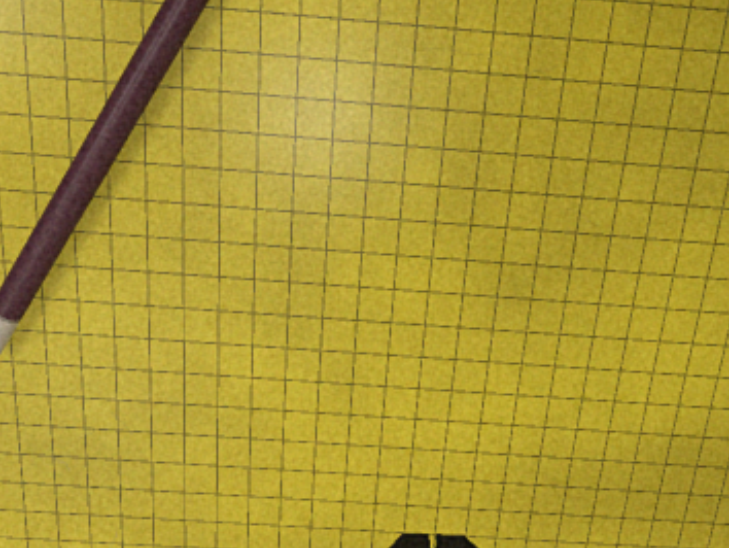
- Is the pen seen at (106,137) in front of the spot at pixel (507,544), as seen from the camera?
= Yes.
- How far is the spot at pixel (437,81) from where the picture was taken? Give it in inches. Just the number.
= 7.6
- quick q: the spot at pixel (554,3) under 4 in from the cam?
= No.
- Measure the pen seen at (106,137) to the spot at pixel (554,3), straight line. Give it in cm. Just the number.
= 11.7
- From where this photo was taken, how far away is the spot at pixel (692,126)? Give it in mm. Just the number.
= 196
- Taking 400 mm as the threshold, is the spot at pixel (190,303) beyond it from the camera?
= No.
